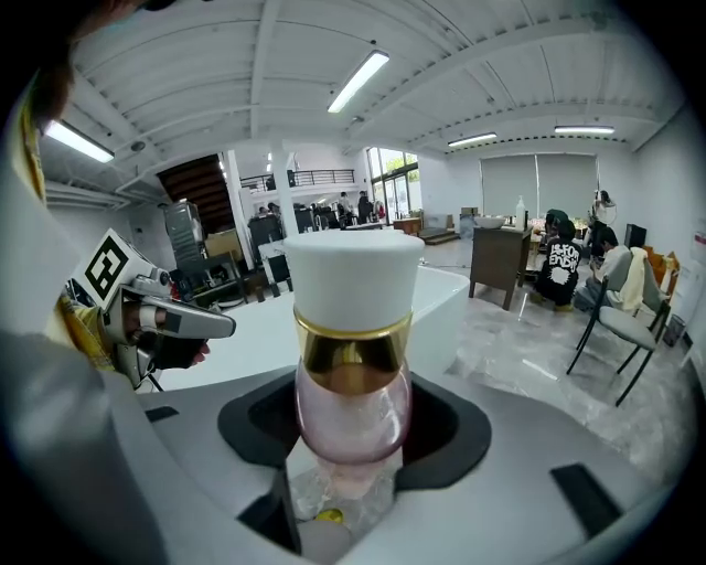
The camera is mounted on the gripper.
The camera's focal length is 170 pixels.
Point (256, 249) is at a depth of 292.0 centimetres.
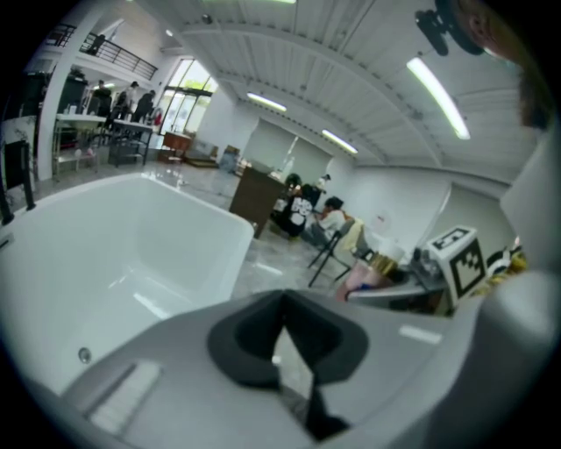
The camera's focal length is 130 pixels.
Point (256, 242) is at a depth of 155.5 centimetres.
